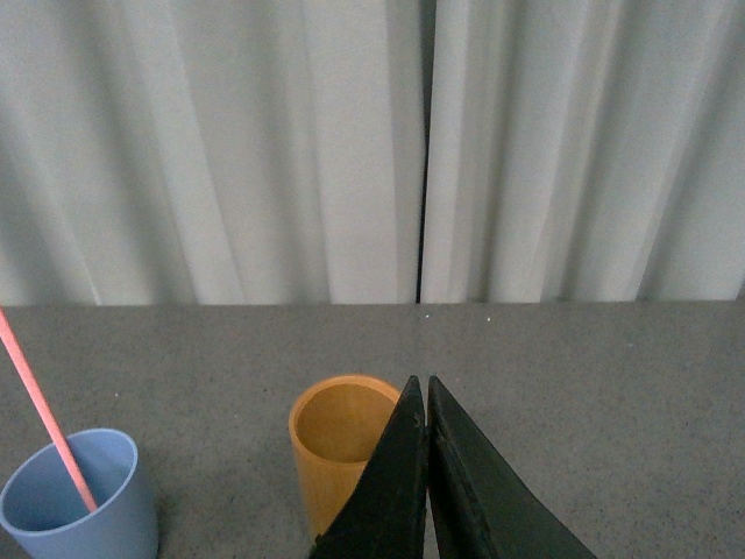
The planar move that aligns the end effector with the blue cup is 232mm to the left and 222mm down.
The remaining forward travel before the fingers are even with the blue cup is 116mm.
